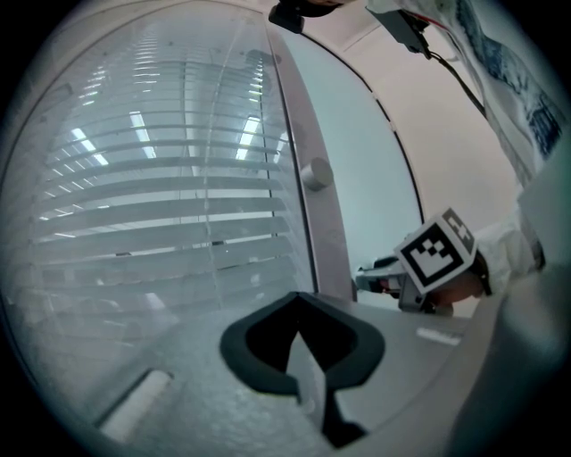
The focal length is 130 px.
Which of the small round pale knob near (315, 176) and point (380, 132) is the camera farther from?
point (380, 132)
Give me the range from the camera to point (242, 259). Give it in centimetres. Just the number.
11
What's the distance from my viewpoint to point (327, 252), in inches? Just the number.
5
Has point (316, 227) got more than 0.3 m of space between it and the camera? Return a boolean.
False
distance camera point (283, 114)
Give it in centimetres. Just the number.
13
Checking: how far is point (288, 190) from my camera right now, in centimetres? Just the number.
13
